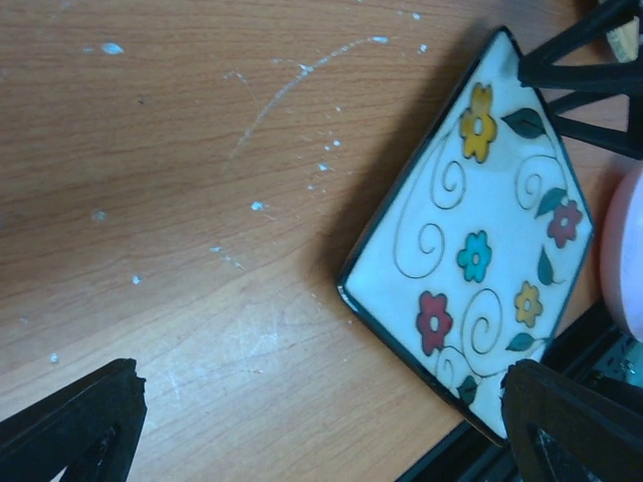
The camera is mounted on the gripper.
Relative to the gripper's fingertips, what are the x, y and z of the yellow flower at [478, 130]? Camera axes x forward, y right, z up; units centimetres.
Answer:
(15.4, 10.1, 10.6)
